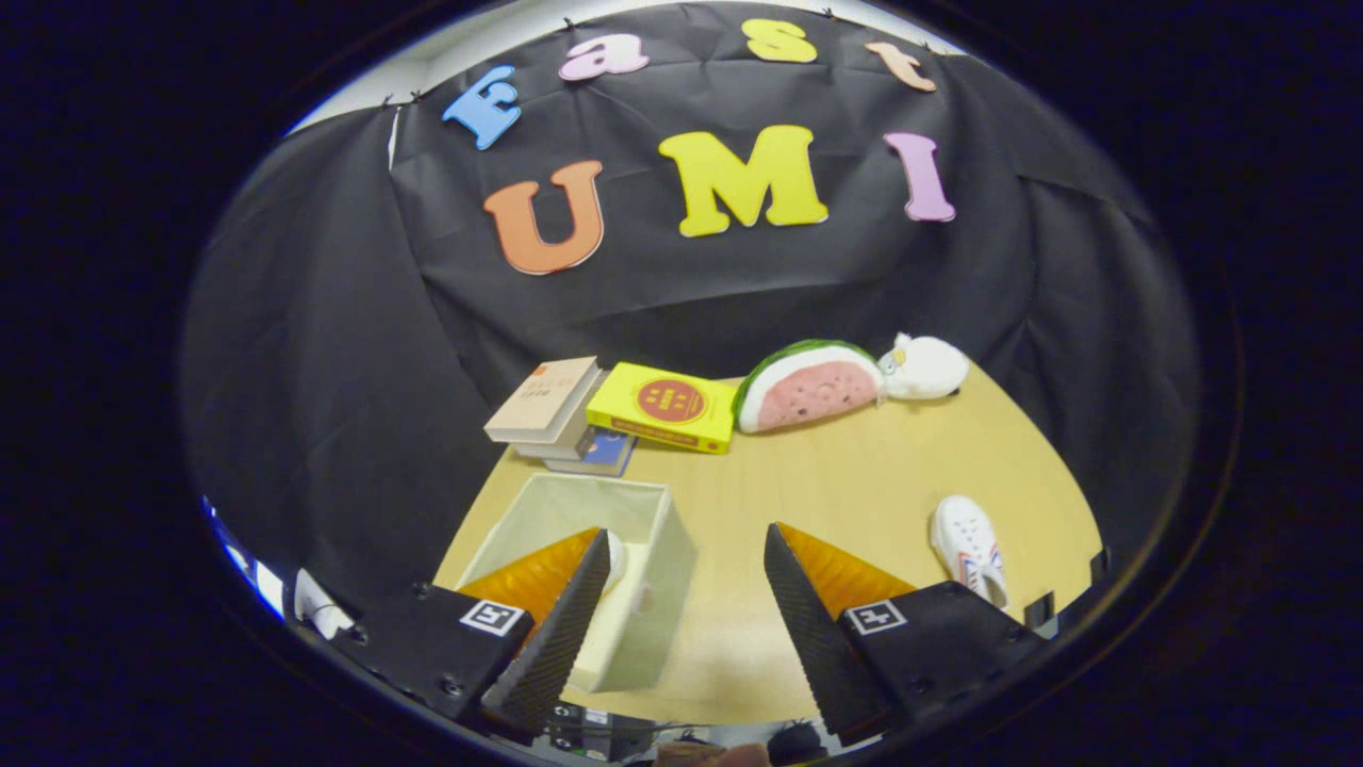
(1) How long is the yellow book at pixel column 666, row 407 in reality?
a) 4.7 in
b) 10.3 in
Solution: b) 10.3 in
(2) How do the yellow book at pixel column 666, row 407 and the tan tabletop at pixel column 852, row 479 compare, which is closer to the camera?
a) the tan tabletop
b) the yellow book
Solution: a) the tan tabletop
